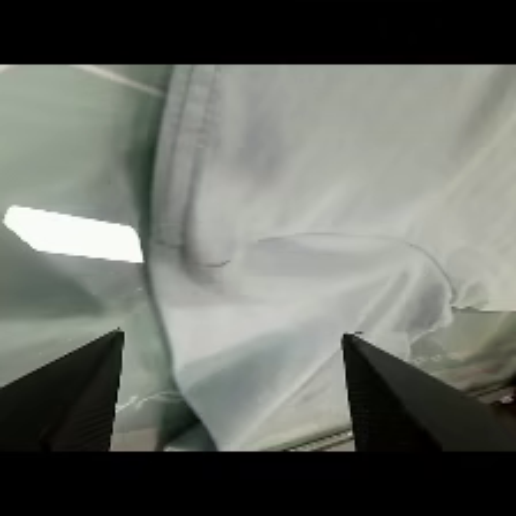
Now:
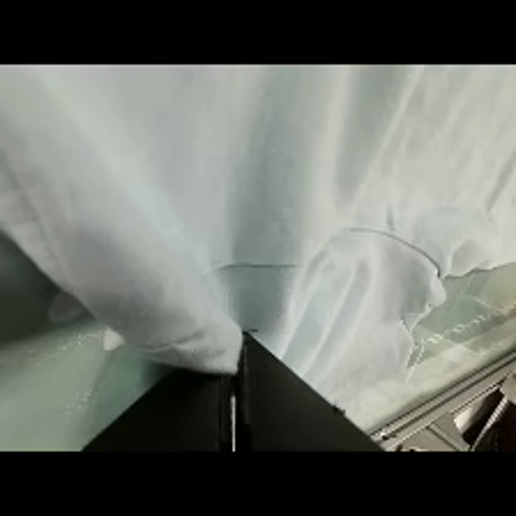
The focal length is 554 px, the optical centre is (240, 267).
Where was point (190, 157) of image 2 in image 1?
[330, 159]
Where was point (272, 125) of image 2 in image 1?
[388, 151]
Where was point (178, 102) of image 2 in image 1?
[343, 119]
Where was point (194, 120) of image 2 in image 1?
[345, 134]
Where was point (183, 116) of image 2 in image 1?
[341, 129]
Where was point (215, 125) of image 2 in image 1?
[355, 141]
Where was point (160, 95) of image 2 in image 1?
[335, 111]
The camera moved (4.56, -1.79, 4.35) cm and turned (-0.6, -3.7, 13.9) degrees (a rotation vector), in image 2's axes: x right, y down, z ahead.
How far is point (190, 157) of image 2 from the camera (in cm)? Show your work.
In image 1: (330, 159)
Lens distortion: small
Without the rotation = (330, 159) rotated by (0.6, 3.7, -13.9) degrees = (337, 129)
Parallax in x = 337 - 190 = 147 px
Pixels from centre = 337 - 240 = 97 px
Depth = (focal length · move right - pixels from centre · move ahead) / parallax = (554 · 4.56 - 97 · 4.35) / 147 = (2526.24 - 421.95) / 147 = 2104.29 / 147 = 14.3 cm
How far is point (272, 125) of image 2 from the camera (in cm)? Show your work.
In image 1: (388, 151)
Lens distortion: small
Without the rotation = (388, 151) rotated by (0.6, 3.7, -13.9) degrees = (393, 106)
Parallax in x = 393 - 272 = 121 px
Pixels from centre = 393 - 240 = 153 px
Depth = (focal length · move right - pixels from centre · move ahead) / parallax = (554 · 4.56 - 153 · 4.35) / 121 = (2526.24 - 665.55) / 121 = 1860.69 / 121 = 15.4 cm
